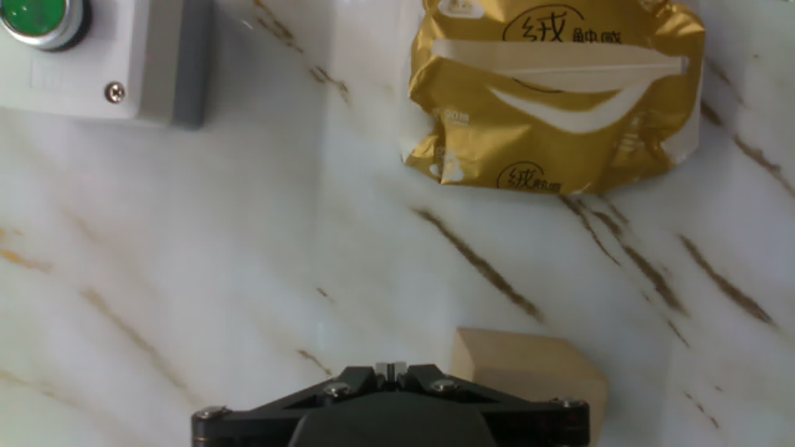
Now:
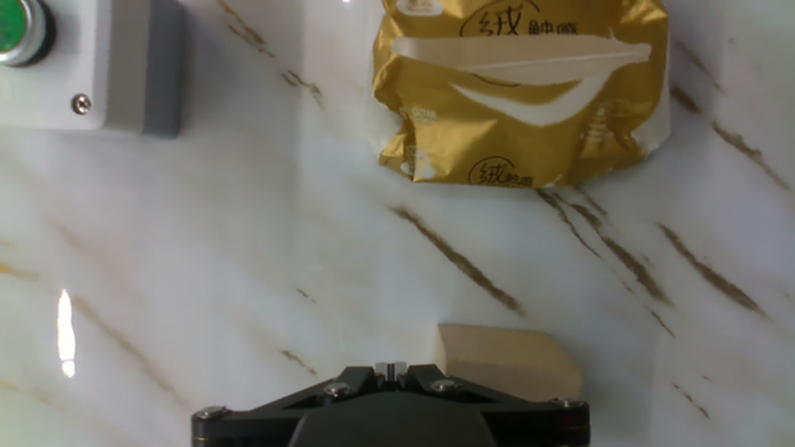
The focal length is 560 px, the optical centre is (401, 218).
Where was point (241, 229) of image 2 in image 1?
[262, 225]
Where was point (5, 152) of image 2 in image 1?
[20, 137]
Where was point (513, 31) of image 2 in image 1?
[557, 38]
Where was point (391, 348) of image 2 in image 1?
[409, 350]
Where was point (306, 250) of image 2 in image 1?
[326, 249]
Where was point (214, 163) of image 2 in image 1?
[236, 157]
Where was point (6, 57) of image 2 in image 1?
[41, 41]
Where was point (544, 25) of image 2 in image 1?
[588, 33]
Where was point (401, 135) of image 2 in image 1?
[433, 137]
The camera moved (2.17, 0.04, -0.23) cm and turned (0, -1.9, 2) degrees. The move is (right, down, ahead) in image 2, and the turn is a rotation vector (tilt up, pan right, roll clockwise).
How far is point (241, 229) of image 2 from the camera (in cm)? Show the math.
Same point in image 1: (262, 225)
Lens distortion: small
With the camera's turn undone = (262, 225) rotated by (0, 1.9, -2) degrees = (282, 229)
Parallax in x = 282 - 241 = 41 px
Pixels from centre = 282 - 401 = -119 px
Depth = (focal length × move right - pixels from centre × move ahead) / parallax = (560 × 2.17 - (-119) × (-0.23)) / 41 = (1215.2 - 27.37) / 41 = 1187.83 / 41 = 29.0 cm
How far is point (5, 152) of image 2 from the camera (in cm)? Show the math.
Same point in image 1: (20, 137)
Lens distortion: small
With the camera's turn undone = (20, 137) rotated by (0, 1.9, -2) degrees = (44, 151)
Parallax in x = 44 - 5 = 39 px
Pixels from centre = 44 - 401 = -357 px
Depth = (focal length × move right - pixels from centre × move ahead) / parallax = (560 × 2.17 - (-357) × (-0.23)) / 39 = (1215.2 - 82.11) / 39 = 1133.09 / 39 = 29.1 cm
